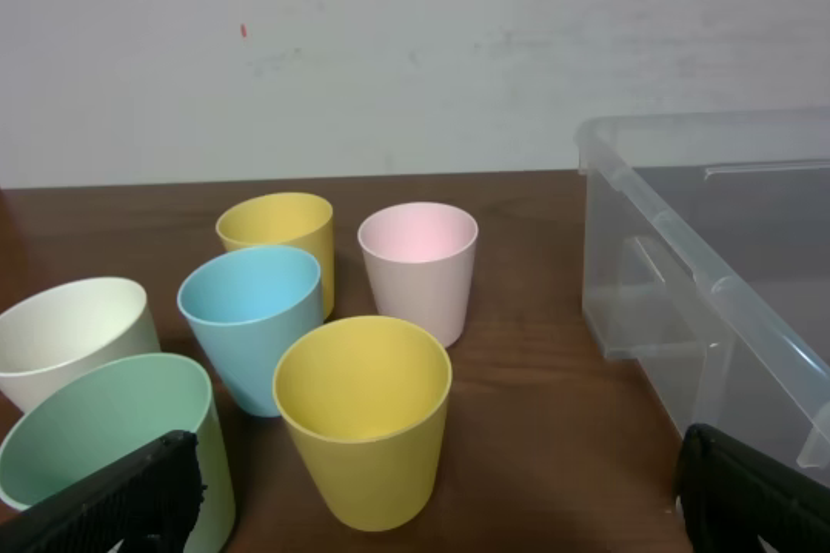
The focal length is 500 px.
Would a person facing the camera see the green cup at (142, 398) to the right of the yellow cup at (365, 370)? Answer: yes
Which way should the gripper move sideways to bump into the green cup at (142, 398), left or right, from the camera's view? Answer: left
